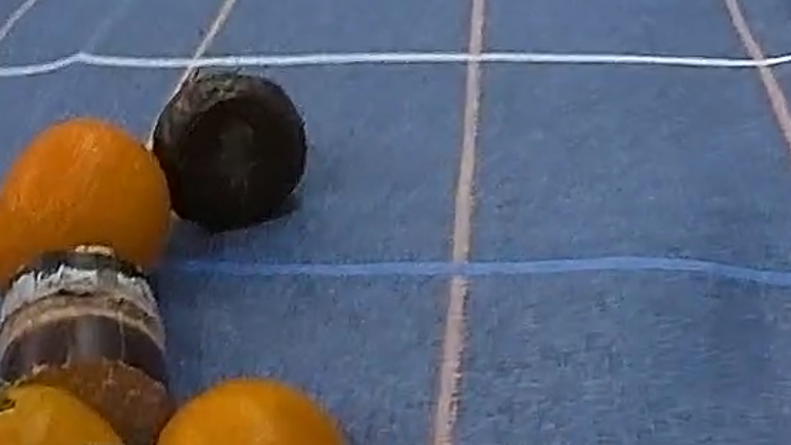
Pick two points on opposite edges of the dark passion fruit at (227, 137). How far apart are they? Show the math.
Actual size ≈ 3.9 cm
Opposite edges: (203, 72), (260, 222)
Apparent size = √((260 − 203)² + (222 − 72)²) = 160 px
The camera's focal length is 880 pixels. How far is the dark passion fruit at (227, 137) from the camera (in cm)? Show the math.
Depth = focal length × actual size ÷ apparent size = 880 × 3.9 ÷ 160 = 21.4 cm
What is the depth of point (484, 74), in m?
0.250
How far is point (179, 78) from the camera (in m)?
0.274
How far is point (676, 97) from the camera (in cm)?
22.7
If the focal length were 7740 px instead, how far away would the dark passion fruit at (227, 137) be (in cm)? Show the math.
Depth = focal length × actual size ÷ apparent size = 7740 × 3.9 ÷ 160 = 188.7 cm
